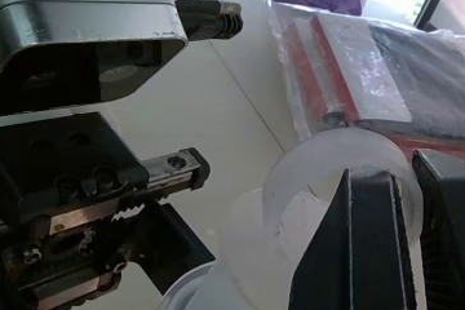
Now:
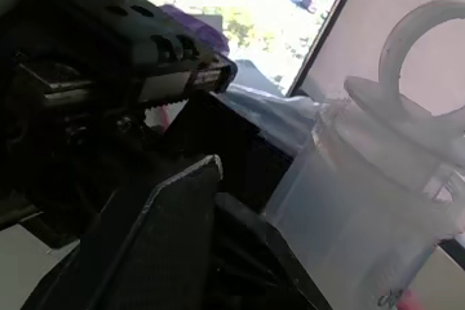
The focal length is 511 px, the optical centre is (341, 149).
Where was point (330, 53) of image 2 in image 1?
out of view
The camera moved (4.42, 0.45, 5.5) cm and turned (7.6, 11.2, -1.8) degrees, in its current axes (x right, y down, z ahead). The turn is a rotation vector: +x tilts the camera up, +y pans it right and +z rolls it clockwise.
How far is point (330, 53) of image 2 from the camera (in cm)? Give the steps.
Match in image 1: out of view, so can't triangulate
Depth ≈ 88.4 cm
